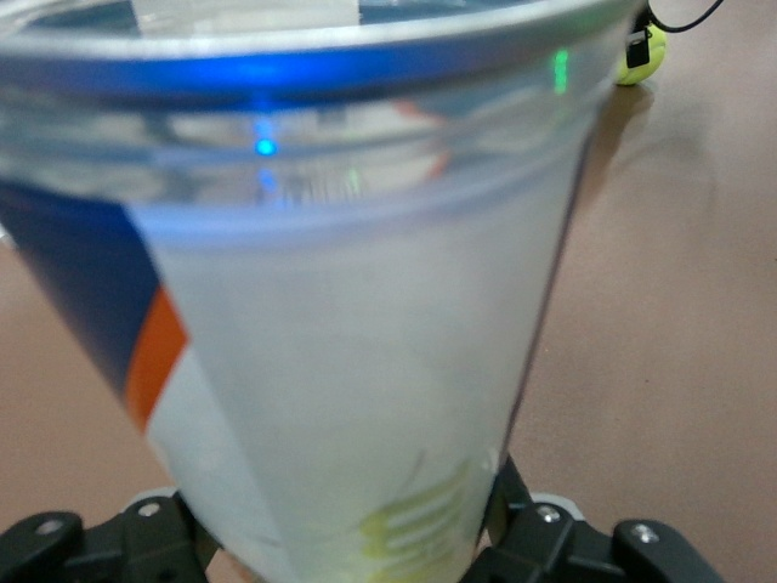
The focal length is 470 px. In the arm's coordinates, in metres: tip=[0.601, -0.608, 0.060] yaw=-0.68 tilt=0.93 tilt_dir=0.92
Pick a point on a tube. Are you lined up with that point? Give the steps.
Tube: pixel (364, 304)
Going straight down, the gripper lands at: (362, 474)
Error right in the picture ≈ 0.006 m
Error up in the picture ≈ 0.019 m
Picture right, in the arm's axes = (cos(yaw), sin(yaw)) = (cos(-0.68), sin(-0.68)) = (0.778, -0.629)
Picture up, in the arm's axes = (-sin(yaw), cos(yaw)) = (0.629, 0.778)
Move = error right × picture right + error up × picture up = 0.006 × (0.778, -0.629) + 0.019 × (0.629, 0.778) = (0.017, 0.011) m
New position = tip + move = (0.601, -0.608) + (0.017, 0.011) = (0.618, -0.597) m
Distance to move = √(0.017² + 0.011²) = 0.02025 m
Lined up (within 0.02 m)? 0.02025 ≥ 0.02, so no
